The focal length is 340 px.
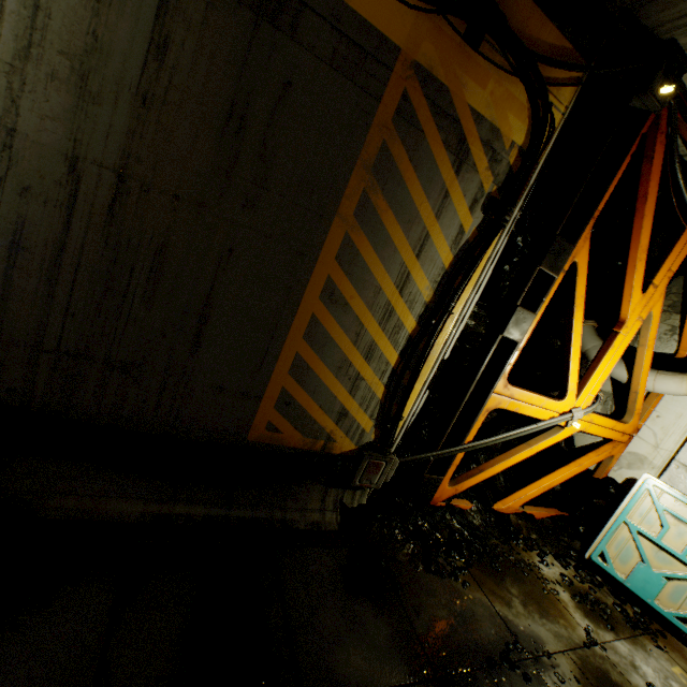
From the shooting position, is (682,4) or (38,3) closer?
(38,3)

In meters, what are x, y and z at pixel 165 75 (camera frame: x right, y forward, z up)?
(-1.42, 2.75, 2.14)

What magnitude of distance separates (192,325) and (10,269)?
1462 mm

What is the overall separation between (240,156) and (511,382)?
736cm

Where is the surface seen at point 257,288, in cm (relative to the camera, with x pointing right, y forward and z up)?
(-90, 359, 58)

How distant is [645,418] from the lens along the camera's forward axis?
7305mm

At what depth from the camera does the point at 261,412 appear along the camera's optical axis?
4145 mm

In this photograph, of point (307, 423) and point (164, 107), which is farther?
point (307, 423)

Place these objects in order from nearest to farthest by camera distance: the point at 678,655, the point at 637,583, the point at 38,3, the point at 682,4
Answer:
the point at 38,3
the point at 682,4
the point at 678,655
the point at 637,583

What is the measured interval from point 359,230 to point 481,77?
78.6 inches

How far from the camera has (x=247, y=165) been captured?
3160 millimetres

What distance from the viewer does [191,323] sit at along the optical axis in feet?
11.5

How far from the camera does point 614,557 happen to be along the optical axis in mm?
6266

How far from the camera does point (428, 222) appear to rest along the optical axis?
13.0ft

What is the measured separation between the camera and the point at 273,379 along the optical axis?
13.2ft

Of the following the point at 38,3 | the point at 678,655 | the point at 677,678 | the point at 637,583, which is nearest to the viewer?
the point at 38,3

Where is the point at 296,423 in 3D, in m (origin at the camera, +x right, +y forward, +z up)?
(-0.59, 4.37, -1.02)

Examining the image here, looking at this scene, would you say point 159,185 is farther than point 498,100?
No

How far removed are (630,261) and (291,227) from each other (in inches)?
218

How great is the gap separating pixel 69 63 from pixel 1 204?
1189 millimetres

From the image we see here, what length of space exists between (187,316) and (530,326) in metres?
4.71

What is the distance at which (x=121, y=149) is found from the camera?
282cm

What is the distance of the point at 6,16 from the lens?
7.75 ft
